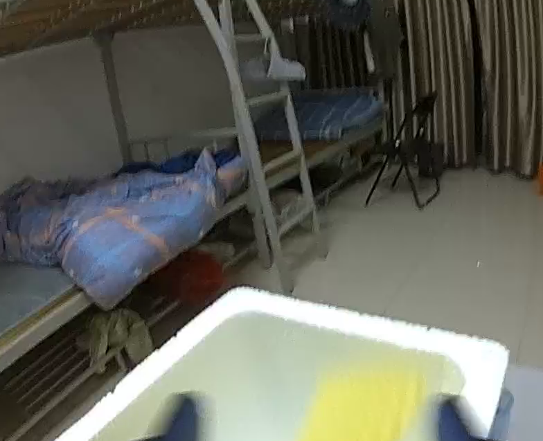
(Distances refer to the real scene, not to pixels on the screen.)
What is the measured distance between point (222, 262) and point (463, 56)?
102.23 inches

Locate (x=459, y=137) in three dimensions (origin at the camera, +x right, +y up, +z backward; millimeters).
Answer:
(1583, 762, -3365)

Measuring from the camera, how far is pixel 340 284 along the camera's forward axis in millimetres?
1996

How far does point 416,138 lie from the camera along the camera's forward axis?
2928 millimetres

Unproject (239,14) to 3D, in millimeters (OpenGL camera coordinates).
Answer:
(-224, 1313, -2475)

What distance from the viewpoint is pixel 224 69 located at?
3231mm

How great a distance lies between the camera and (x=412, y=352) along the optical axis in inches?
7.63

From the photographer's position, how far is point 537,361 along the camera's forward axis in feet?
4.142

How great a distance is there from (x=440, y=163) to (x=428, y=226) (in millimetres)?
915

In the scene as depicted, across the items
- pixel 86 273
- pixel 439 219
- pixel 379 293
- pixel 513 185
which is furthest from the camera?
pixel 513 185

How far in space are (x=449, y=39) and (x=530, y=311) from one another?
2513mm

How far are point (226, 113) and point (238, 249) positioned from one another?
142.6 cm

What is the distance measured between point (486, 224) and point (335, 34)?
2.275 metres

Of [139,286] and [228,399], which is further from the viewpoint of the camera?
[139,286]

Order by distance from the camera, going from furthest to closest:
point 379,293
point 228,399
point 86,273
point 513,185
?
point 513,185 > point 379,293 > point 86,273 > point 228,399

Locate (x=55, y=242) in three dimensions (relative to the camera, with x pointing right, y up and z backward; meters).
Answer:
(-0.791, -0.053, -1.415)

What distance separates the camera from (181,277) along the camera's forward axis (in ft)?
6.068

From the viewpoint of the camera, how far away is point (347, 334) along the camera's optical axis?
214 millimetres

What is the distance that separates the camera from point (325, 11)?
2661 mm

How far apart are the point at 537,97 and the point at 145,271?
3.159 m

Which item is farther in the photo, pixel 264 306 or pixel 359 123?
pixel 359 123

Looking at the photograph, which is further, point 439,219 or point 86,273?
point 439,219

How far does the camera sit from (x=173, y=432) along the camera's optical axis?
0.304 ft
